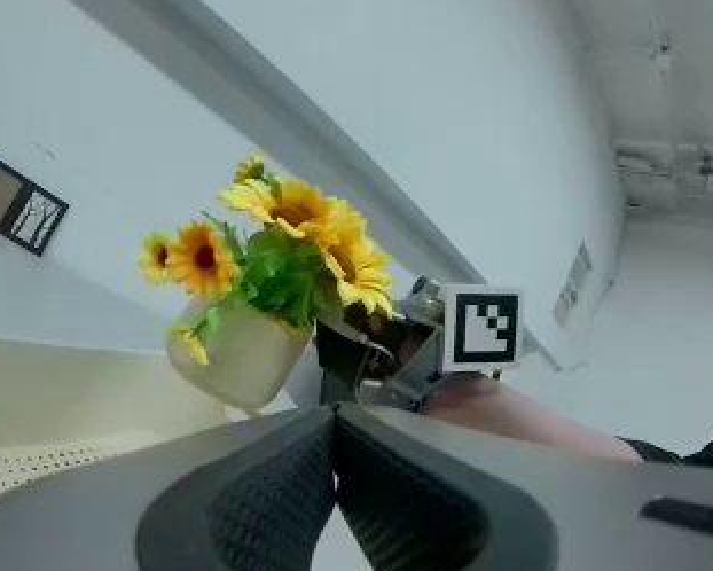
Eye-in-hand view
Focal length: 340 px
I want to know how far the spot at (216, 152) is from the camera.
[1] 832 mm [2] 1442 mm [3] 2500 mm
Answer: 1
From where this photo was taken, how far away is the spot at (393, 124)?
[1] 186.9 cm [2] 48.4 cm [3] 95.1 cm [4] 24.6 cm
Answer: 3
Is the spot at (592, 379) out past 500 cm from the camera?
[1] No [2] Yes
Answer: 1
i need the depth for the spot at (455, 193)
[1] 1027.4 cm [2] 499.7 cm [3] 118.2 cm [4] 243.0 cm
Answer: 3
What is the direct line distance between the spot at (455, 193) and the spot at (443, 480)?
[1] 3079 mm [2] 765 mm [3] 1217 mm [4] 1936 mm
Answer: 3
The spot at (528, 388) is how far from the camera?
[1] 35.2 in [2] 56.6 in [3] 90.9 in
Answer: 3
